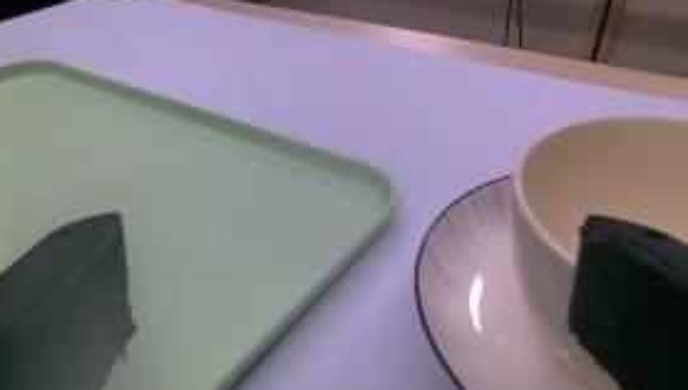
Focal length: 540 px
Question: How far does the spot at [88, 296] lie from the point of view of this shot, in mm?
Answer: 75 mm

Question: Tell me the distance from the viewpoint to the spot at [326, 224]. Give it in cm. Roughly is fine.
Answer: 28 cm

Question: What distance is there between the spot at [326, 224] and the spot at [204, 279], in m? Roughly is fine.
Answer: 0.07 m

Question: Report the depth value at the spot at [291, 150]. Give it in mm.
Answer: 330 mm

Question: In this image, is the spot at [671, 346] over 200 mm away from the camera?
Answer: no

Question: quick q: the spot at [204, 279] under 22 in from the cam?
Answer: yes

